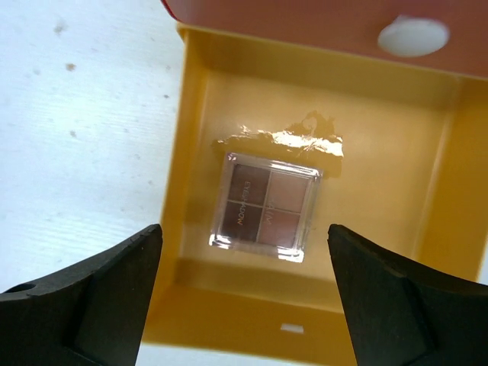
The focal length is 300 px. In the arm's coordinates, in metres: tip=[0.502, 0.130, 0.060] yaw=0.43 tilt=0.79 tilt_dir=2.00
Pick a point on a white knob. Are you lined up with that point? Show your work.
White knob: pixel (410, 37)
Spot straight below the gripper: (244, 212)
Gap right in the image: about 0.057 m
Gap up in the image: about 0.075 m
Image right, in the arm's axes = (cos(yaw), sin(yaw)) = (cos(0.43), sin(0.43)) = (0.909, 0.417)
Image up, in the arm's axes = (-sin(yaw), cos(yaw)) = (-0.417, 0.909)
Move = gap right * image right + gap up * image up = 0.057 * (0.909, 0.417) + 0.075 * (-0.417, 0.909) = (0.021, 0.092) m
New position = tip + move = (0.502, 0.130) + (0.021, 0.092) = (0.523, 0.222) m
Distance to move = sqrt(0.021^2 + 0.092^2) = 0.094 m
Lined up (within 0.02 m)? 0.094 >= 0.02, so no
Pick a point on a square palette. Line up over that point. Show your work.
Square palette: pixel (264, 206)
Spot straight below the gripper: (244, 212)
Gap right in the image: about 0.014 m
Gap up in the image: about 0.005 m
Image right, in the arm's axes = (cos(yaw), sin(yaw)) = (cos(0.43), sin(0.43)) = (0.909, 0.417)
Image up, in the arm's axes = (-sin(yaw), cos(yaw)) = (-0.417, 0.909)
Move = gap right * image right + gap up * image up = 0.014 * (0.909, 0.417) + 0.005 * (-0.417, 0.909) = (0.011, 0.010) m
New position = tip + move = (0.502, 0.130) + (0.011, 0.010) = (0.513, 0.140) m
Distance to move = sqrt(0.011^2 + 0.010^2) = 0.015 m
Lined up already (within 0.02 m)? 0.015 < 0.02, so yes
